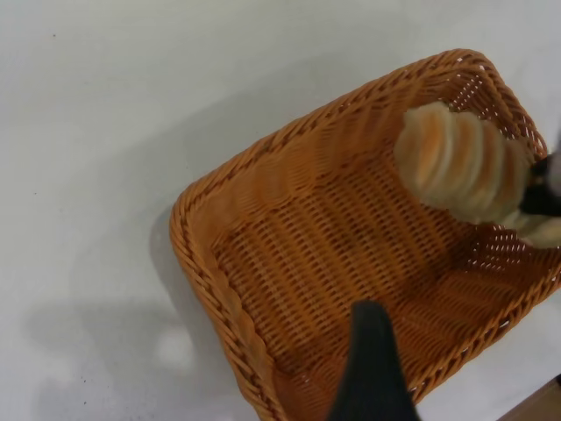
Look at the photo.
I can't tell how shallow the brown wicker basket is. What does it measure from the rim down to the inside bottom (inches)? about 3 inches
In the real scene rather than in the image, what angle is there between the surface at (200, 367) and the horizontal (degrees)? about 0°
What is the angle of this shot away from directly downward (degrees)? about 20°
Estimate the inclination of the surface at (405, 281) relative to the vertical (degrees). about 87°
